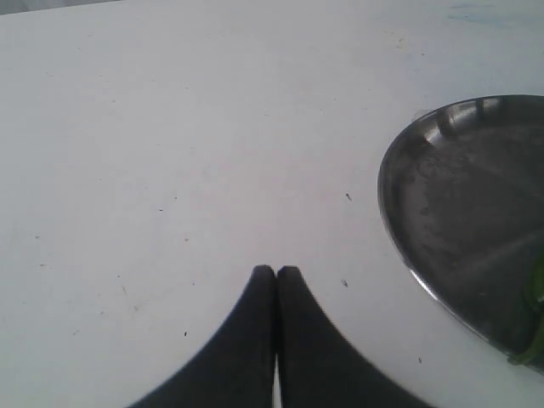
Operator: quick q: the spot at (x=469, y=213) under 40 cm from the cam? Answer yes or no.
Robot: yes
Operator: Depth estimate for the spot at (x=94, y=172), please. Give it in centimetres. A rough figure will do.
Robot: 34 cm
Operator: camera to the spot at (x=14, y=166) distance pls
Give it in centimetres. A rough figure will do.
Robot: 35 cm
